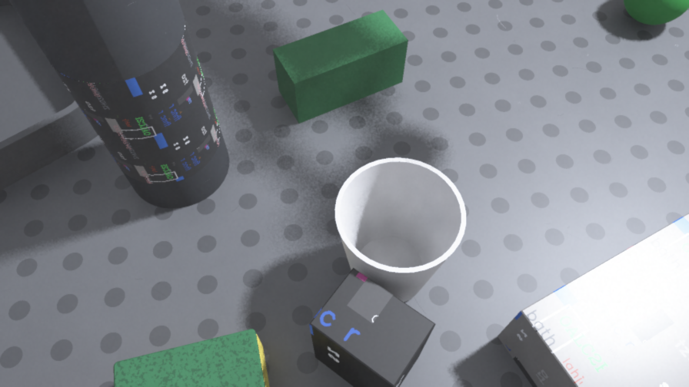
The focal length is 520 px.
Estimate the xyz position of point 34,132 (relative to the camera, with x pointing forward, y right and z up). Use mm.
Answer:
(439, -260, 51)

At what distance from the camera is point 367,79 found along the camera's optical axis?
492mm

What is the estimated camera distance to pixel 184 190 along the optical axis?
1.405ft

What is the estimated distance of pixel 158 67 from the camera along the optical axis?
12.72 inches

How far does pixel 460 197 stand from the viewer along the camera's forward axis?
13.53 inches

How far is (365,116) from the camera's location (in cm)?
50.0

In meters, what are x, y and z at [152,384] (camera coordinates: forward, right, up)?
(0.336, -0.123, -0.123)

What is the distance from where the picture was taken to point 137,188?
17.07 inches

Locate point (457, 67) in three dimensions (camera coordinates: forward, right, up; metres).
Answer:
(0.533, 0.115, 0.128)

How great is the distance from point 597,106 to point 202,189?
1.247 ft

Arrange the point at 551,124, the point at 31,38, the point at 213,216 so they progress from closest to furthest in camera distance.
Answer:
the point at 213,216 < the point at 551,124 < the point at 31,38

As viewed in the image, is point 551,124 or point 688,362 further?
point 551,124

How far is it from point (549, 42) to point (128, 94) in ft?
1.405

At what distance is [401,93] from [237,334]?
0.931 feet

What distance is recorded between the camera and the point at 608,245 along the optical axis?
1.415 ft

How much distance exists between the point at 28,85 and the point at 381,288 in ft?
1.374

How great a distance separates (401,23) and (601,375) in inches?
15.64

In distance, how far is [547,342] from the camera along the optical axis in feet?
1.080

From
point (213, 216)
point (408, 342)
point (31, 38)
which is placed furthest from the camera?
point (31, 38)

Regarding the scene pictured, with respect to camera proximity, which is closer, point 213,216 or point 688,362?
point 688,362

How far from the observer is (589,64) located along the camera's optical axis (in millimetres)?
536

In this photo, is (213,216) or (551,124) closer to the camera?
(213,216)

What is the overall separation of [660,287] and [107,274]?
0.405 meters
